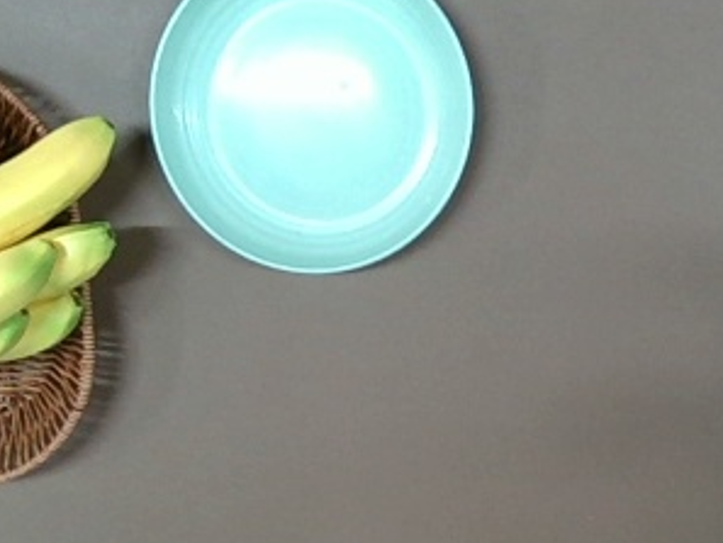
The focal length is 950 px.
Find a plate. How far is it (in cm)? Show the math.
Position in the image: (310, 76)
Edges: (152, 105), (473, 105)
Apparent span = 473 - 152 = 321 px
True span ~ 19.7 cm
Distance from the camera = focal length * true span / apparent span = 950 * 19.7 / 321 = 58.3 cm
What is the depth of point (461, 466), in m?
0.641
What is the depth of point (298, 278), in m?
0.619
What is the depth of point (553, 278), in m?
0.612
